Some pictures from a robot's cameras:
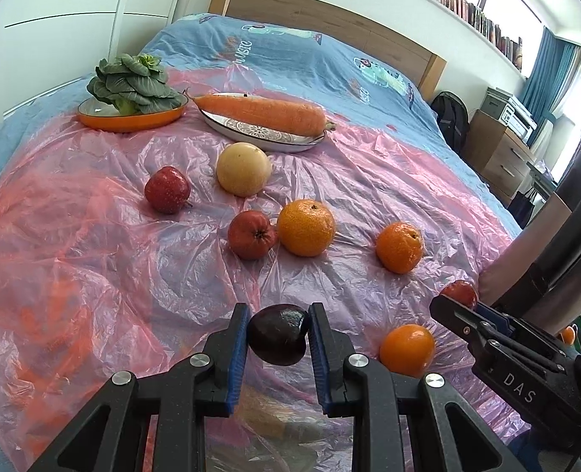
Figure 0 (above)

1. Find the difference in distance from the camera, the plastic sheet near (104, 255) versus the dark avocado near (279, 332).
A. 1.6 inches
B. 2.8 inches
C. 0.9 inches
C
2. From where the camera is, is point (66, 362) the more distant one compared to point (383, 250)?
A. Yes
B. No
B
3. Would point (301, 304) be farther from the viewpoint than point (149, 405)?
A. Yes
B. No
A
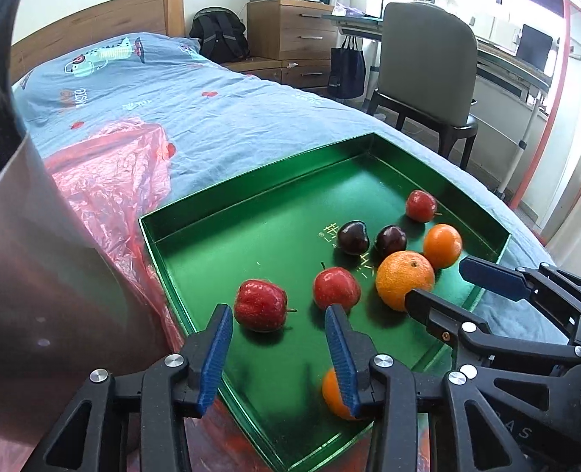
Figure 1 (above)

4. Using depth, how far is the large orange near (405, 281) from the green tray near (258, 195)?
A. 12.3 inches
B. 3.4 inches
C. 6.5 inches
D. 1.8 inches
C
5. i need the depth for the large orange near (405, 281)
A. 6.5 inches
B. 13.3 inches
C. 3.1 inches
A
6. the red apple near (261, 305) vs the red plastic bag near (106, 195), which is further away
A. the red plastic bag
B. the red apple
A
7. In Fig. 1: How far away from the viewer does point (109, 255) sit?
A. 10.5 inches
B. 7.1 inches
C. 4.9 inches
B
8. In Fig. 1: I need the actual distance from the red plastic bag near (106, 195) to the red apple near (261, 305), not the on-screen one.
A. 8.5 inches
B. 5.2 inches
A
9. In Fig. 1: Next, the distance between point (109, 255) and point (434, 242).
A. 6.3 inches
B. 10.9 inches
B
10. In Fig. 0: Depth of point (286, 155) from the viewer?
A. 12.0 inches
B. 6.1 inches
A
